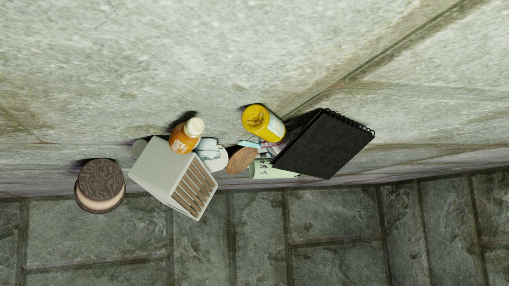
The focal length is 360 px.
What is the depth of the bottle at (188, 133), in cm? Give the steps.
Edge pixels: (198, 117), (175, 152)
Real size across the view ≈ 8.6 cm
Apparent size = √((198 - 175)² + (152 - 117)²) = 42 px
Depth = focal length × real size / apparent size = 360 × 8.6 / 42 = 73.7 cm
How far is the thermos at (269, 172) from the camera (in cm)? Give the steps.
Edge pixels: (249, 175), (307, 175)
Real size across the view ≈ 22.0 cm
Apparent size = 307 - 249 = 58 px
Depth = focal length × real size / apparent size = 360 × 22.0 / 58 = 136.6 cm
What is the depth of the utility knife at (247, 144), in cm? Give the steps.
Edge pixels: (237, 143), (260, 146)
Real size across the view ≈ 6.7 cm
Apparent size = √((260 - 237)² + (146 - 143)²) = 23 px
Depth = focal length × real size / apparent size = 360 × 6.7 / 23 = 104.9 cm
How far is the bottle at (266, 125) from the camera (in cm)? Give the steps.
Edge pixels: (244, 109), (282, 139)
Real size across the view ≈ 9.7 cm
Apparent size = √((282 - 244)² + (139 - 109)²) = 48 px
Depth = focal length × real size / apparent size = 360 × 9.7 / 48 = 72.7 cm
